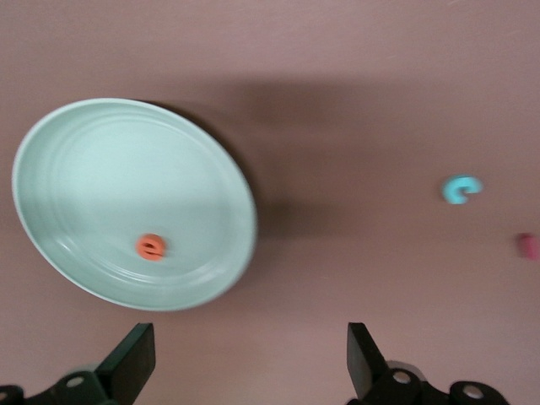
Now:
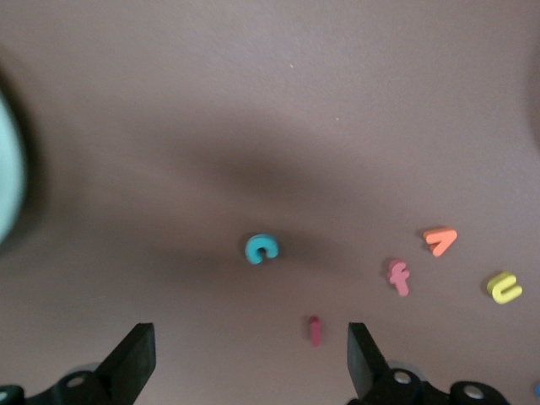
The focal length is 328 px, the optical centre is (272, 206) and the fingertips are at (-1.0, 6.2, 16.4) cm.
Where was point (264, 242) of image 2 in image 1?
[465, 182]
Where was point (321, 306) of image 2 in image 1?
[532, 223]
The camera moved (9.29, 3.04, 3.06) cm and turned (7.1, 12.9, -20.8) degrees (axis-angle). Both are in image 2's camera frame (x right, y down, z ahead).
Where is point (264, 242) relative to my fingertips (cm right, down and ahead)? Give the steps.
Match in image 1: (465, 182)
Lens distortion: small
Corrected for the turn = (465, 182) rotated by (-7.1, -12.9, 20.8) degrees = (368, 274)
Disparity in x = 368 - 264 = 104 px
Pixels from centre = 368 - 272 = 96 px
Depth = (focal length * move right - pixels from centre * move ahead) / disparity = (328 * 9.29 - 96 * 3.06) / 104 = (3047.12 - 293.76) / 104 = 2753.36 / 104 = 26.5 cm
Right of the camera = (x - centre x) * depth / focal length = (264 - 272) * 26.5 / 328 = -0.6 cm
Down from the camera = (y - centre y) * depth / focal length = (242 - 206) * 26.5 / 328 = 2.9 cm
Offset = (right, down, depth) - fingertips = (-0.6, 2.9, 26.5) - (-1.0, 6.2, 16.4) = (0.4, -3.3, 10.1) cm
If I closed now, would that point be between the fingertips? no
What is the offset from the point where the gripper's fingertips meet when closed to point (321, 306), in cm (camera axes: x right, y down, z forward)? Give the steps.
Match in image 1: (532, 223)
Lens distortion: small
Corrected for the turn = (532, 223) rotated by (-7.1, -12.9, 20.8) degrees = (409, 329)
Disparity in x = 409 - 321 = 88 px
Pixels from centre = 409 - 272 = 137 px
Depth = (focal length * move right - pixels from centre * move ahead) / disparity = (328 * 9.29 - 137 * 3.06) / 88 = (3047.12 - 419.22) / 88 = 2627.9 / 88 = 29.9 cm
Right of the camera = (x - centre x) * depth / focal length = (321 - 272) * 29.9 / 328 = 4.5 cm
Down from the camera = (y - centre y) * depth / focal length = (306 - 206) * 29.9 / 328 = 9.1 cm
Offset = (right, down, depth) - fingertips = (4.5, 9.1, 29.9) - (-1.0, 6.2, 16.4) = (5.5, 2.9, 13.5) cm
If I closed now, would that point be between the fingertips? no
